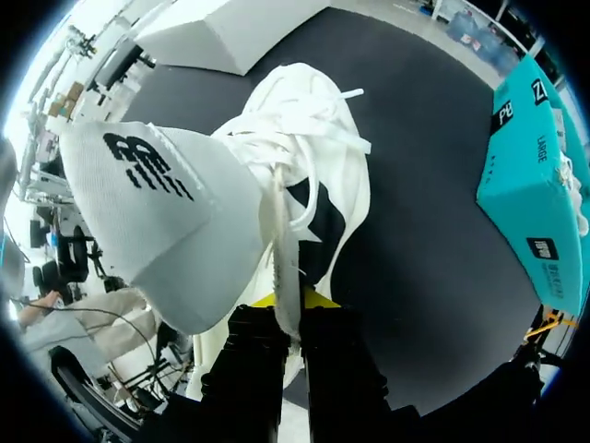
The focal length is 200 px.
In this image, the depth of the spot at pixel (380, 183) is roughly twenty-one centimetres.
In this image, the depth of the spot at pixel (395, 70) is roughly twenty-one centimetres.
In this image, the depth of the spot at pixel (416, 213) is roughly twenty centimetres.
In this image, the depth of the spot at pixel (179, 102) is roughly twenty-nine centimetres.
